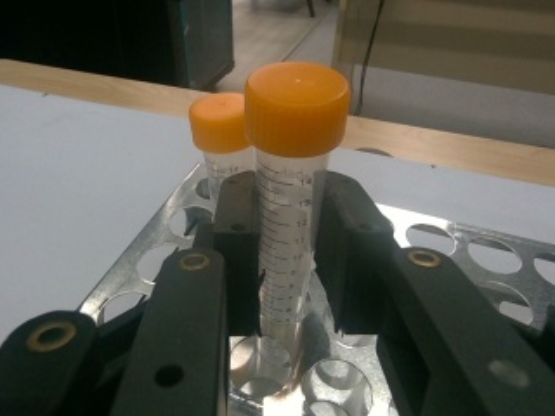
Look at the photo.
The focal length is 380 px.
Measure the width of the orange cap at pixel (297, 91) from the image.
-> 0.7 inches
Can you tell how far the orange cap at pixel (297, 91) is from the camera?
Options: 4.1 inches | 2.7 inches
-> 2.7 inches
